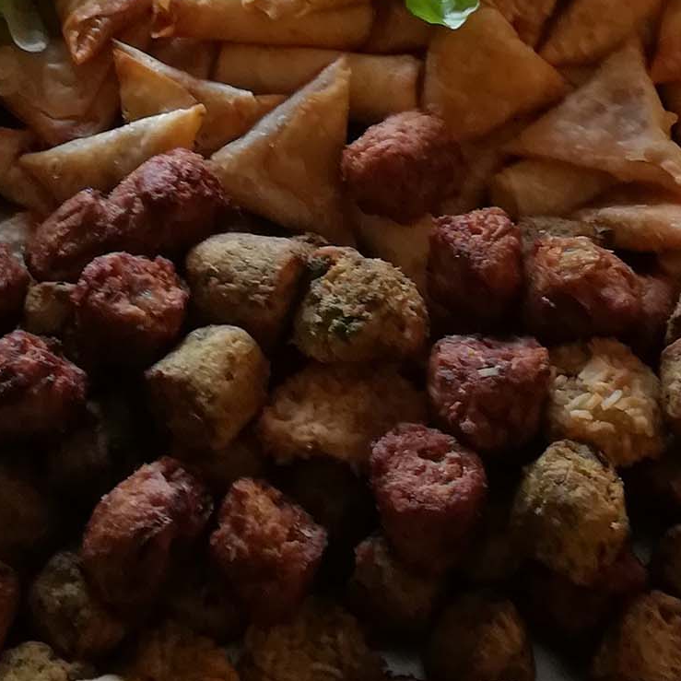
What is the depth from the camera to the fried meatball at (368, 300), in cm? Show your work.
Edge pixels: (294, 318), (429, 317)
Physical span across the line of sight ~ 4.2 cm
Span in the image = sqrt((429 - 294)**2 + (318 - 317)**2) = 135 px
Focal length ~ 1740 px
Depth = focal length * physical span / span in the image = 1740 * 4.2 / 135 = 54.1 cm
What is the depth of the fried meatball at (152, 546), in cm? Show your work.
Edge pixels: (186, 468), (97, 597)
Physical span across the line of sight ~ 4.5 cm
Span in the image = sqrt((186 - 97)**2 + (597 - 468)**2) = 157 px
Depth = focal length * physical span / span in the image = 1740 * 4.5 / 157 = 49.9 cm
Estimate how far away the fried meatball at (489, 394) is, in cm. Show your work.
Edge pixels: (426, 388), (549, 388)
Physical span across the line of sight ~ 3.8 cm
Span in the image = 549 - 426 = 123 px
Depth = focal length * physical span / span in the image = 1740 * 3.8 / 123 = 53.8 cm
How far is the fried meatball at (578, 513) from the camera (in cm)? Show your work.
Edge pixels: (570, 440), (571, 584)
Physical span across the line of sight ~ 4.2 cm
Span in the image = sqrt((571 - 570)**2 + (584 - 440)**2) = 144 px
Depth = focal length * physical span / span in the image = 1740 * 4.2 / 144 = 50.8 cm
